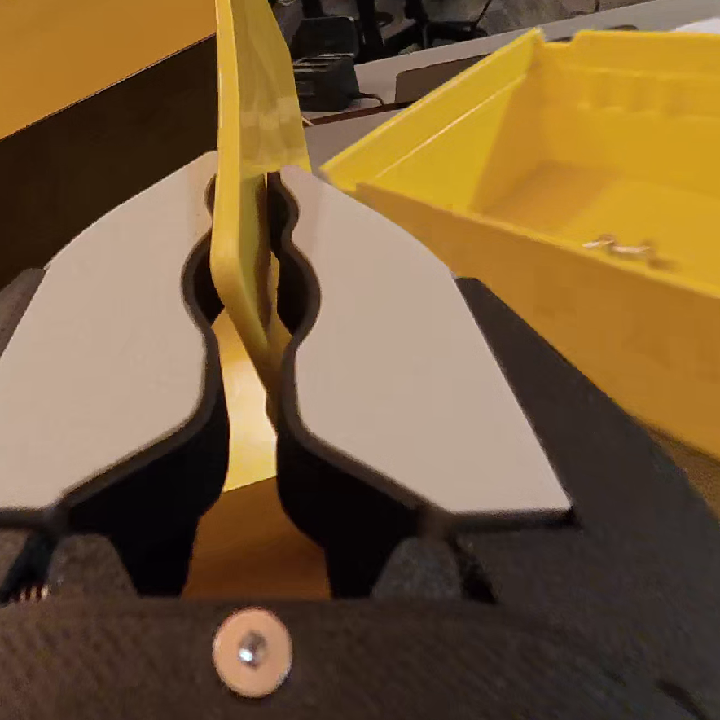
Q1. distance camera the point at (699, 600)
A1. approximately 6.8 centimeters

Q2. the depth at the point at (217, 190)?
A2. approximately 10.7 centimeters

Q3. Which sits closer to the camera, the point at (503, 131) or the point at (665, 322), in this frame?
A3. the point at (665, 322)

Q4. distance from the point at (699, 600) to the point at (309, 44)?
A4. approximately 75.6 centimeters

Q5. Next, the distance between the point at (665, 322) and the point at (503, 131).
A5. approximately 24.2 centimeters

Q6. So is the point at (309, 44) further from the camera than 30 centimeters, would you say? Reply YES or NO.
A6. YES

